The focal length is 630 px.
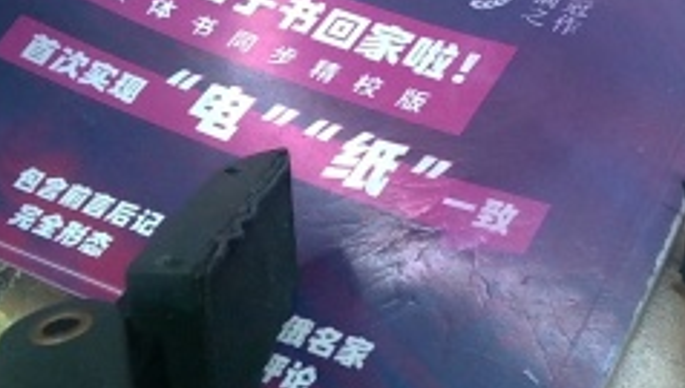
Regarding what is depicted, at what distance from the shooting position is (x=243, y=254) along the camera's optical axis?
75mm

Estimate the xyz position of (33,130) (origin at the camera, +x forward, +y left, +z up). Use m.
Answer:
(0.134, 0.060, 0.013)

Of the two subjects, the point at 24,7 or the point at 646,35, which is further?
the point at 24,7

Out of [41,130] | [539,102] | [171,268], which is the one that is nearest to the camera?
[171,268]

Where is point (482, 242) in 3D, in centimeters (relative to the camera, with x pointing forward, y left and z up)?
(10.0, -2.3, -0.8)

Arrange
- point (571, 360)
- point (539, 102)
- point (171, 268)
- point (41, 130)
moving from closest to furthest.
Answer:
point (171, 268), point (571, 360), point (539, 102), point (41, 130)

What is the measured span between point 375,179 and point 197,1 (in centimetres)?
6.1

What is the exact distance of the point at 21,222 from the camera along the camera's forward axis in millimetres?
125

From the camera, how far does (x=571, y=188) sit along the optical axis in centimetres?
10.0

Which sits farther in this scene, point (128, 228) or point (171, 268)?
point (128, 228)

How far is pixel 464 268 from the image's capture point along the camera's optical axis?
99mm

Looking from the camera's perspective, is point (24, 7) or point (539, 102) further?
point (24, 7)

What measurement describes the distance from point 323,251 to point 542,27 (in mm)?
61

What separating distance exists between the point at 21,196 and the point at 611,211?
0.107 meters

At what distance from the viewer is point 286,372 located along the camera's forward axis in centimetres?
9.8

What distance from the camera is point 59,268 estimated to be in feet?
0.386

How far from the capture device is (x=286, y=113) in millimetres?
123

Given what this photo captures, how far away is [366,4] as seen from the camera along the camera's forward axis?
132mm

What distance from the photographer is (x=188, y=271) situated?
0.066 metres

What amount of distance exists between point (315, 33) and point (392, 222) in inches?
1.89

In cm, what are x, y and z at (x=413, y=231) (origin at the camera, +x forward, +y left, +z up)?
(10.5, -1.2, -0.6)

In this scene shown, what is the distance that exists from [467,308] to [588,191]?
2.8 centimetres

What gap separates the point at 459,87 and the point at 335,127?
0.025 metres
